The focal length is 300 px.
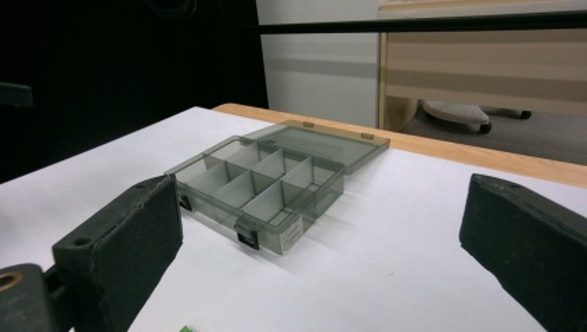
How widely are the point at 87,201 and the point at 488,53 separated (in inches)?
54.40

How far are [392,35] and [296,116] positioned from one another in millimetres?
963

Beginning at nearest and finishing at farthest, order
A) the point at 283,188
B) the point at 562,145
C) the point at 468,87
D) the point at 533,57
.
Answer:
the point at 283,188 < the point at 533,57 < the point at 468,87 < the point at 562,145

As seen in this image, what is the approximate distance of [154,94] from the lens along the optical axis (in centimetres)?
113.4

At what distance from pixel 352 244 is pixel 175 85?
111.8 centimetres

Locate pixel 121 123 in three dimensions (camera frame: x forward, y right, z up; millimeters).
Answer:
(1048, -601, 147)

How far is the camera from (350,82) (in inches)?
61.33

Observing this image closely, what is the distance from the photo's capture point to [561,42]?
1020 millimetres

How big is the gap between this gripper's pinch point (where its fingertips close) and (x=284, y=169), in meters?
0.310

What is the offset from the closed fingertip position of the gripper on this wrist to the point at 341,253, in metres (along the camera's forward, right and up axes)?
(0.181, 0.038, -0.080)

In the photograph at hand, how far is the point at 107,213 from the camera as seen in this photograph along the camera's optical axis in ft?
0.220

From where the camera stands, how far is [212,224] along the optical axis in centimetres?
35.0

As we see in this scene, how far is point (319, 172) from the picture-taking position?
0.389 metres

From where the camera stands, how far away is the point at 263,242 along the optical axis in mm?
301

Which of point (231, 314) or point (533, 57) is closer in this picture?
point (231, 314)

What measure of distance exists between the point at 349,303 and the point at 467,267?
110 mm

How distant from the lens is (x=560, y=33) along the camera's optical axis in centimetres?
101.5

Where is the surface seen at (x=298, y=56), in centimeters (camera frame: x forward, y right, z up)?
(167.9, 3.0, 61.3)

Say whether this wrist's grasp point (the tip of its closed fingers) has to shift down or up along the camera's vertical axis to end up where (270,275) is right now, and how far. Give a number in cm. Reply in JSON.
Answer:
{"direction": "down", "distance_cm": 9.6}

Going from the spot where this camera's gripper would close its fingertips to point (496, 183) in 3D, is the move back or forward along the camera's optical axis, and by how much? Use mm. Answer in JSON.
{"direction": "back", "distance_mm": 30}

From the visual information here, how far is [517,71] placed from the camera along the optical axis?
113.4cm

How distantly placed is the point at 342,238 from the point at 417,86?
4.263 feet

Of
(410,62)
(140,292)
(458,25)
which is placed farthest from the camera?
(410,62)

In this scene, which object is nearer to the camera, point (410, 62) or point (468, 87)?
point (468, 87)

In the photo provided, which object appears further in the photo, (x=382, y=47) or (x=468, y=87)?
(x=382, y=47)

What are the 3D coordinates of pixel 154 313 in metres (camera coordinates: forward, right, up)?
(0.257, -0.119, -0.127)

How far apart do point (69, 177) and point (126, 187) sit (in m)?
0.128
